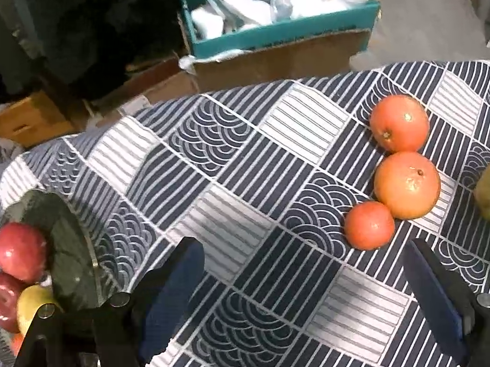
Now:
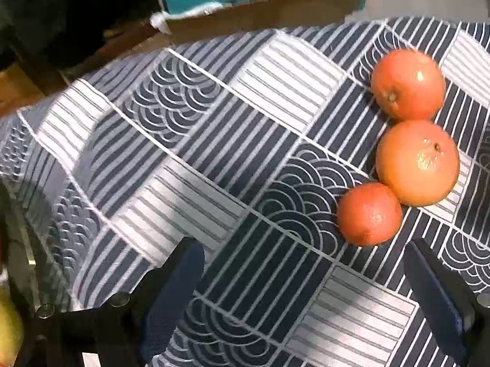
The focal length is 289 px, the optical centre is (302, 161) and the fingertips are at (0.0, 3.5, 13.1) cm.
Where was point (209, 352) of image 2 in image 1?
[244, 336]
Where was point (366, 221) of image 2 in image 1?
[367, 229]
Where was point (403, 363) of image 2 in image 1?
[401, 344]
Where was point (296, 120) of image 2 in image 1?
[311, 154]
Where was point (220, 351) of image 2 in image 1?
[252, 335]
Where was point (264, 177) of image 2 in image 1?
[287, 199]
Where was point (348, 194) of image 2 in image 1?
[352, 210]
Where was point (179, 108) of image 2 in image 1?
[217, 144]
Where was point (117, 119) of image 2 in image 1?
[165, 151]
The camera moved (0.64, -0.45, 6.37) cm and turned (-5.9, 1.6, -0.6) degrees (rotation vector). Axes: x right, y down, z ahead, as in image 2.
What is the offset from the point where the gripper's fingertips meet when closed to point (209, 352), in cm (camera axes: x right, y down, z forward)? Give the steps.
Same point in image 1: (244, 336)
Lens distortion: too large to triangulate
Depth ≈ 15.7 cm
Right of the camera ≈ -6.3 cm
Down from the camera ≈ 12.9 cm
From the fingertips = (right, down, depth) − fingertips = (-6.3, 12.9, 15.7) − (0.0, 3.5, 13.1) = (-6.3, 9.4, 2.6) cm
If I closed now, would that point be between the fingertips? no
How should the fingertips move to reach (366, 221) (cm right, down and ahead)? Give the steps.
Same point in image 1: (367, 229)
Lens distortion: small
Corrected for the turn = (367, 229) rotated by (5.9, -1.6, 0.6) degrees = (357, 199)
Parallax in y = 199 − 221 = -22 px
Pixels from centre = 199 − 161 = 38 px
Depth = (focal length × move down − pixels from centre × move ahead) ÷ parallax = (289 × (-0.45) − 38 × 6.37) ÷ (-22) = (-130.05 − 242.06) ÷ (-22) = -372.11 ÷ (-22) = 16.9 cm
Right of the camera ≈ 3.9 cm
Down from the camera ≈ 3.6 cm
From the fingertips = (right, down, depth) − fingertips = (3.9, 3.6, 16.9) − (0.0, 3.5, 13.1) = (3.9, 0.1, 3.8) cm
If I closed now, would that point be between the fingertips? no
